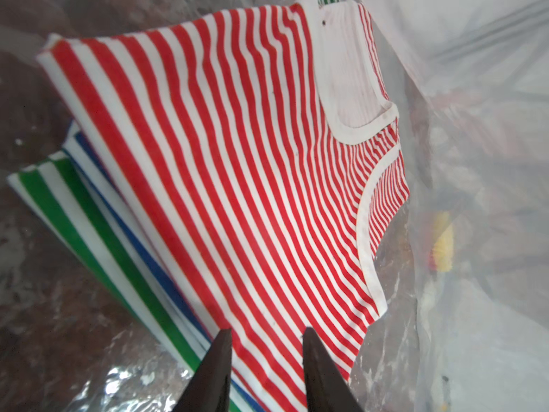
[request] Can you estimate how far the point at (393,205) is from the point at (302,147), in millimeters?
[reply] 191
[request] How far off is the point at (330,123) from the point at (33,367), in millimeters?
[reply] 214
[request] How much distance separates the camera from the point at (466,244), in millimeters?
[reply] 559
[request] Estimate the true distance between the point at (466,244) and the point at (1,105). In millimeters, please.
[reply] 728
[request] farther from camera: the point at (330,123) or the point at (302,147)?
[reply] point at (330,123)
